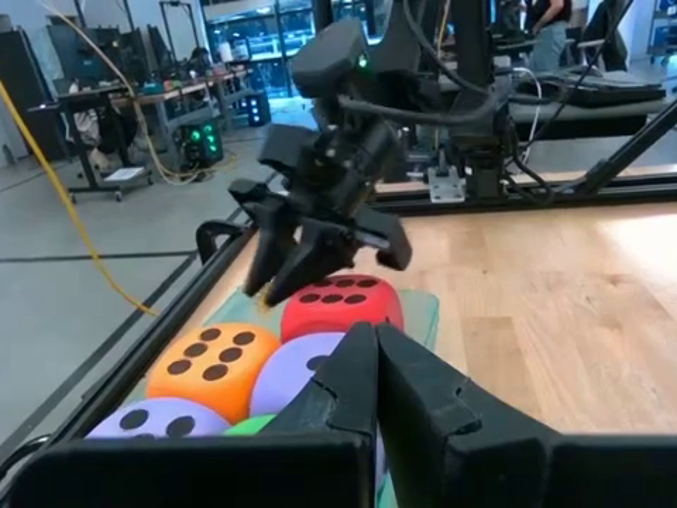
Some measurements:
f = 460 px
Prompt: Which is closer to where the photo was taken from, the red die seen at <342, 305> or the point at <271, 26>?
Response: The red die seen at <342, 305>.

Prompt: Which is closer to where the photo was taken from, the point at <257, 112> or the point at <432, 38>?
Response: The point at <432, 38>.

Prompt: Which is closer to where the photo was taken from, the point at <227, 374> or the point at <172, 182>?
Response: The point at <227, 374>.

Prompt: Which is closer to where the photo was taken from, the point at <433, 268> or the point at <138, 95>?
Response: The point at <433, 268>.

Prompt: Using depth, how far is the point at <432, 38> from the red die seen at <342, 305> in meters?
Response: 0.29 metres.

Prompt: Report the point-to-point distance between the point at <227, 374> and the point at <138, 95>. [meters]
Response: 4.54 metres.

